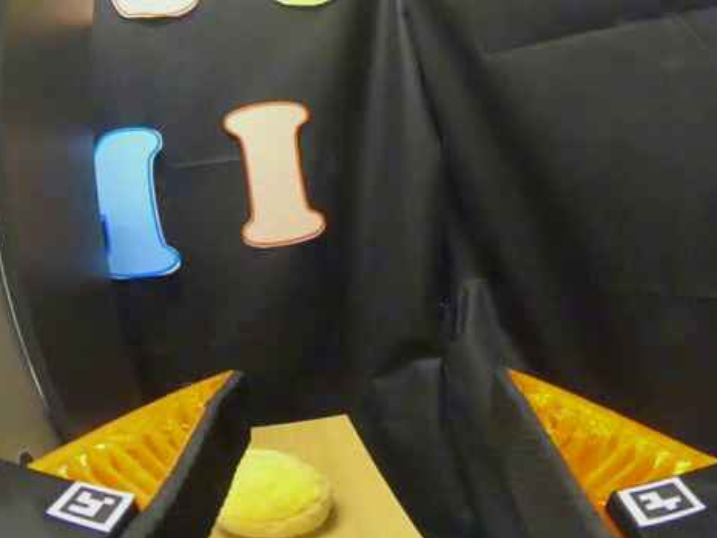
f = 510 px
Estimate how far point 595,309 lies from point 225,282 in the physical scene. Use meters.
0.618 meters
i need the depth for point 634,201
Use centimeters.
51.3 centimeters
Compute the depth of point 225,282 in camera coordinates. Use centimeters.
87.9 centimeters
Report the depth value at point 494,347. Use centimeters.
85.3 centimeters
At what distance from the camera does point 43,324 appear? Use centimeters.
35.8 centimeters
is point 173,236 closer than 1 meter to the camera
Yes
